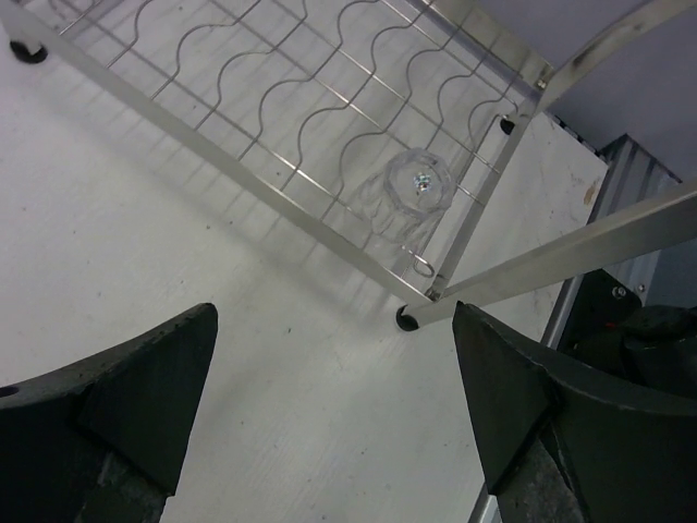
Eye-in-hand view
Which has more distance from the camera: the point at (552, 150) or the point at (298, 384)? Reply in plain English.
The point at (552, 150) is the more distant one.
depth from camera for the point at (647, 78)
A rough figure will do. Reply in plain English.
I'd say 465 millimeters.
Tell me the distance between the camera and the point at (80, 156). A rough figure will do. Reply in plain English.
328 millimeters.
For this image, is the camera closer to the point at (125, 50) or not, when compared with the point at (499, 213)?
yes
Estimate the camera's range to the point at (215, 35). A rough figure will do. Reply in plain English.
Depth: 392 millimeters.
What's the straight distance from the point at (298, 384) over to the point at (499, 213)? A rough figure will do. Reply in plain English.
Somewhere around 267 millimeters.
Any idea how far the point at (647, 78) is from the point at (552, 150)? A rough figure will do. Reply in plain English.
Approximately 122 millimeters.
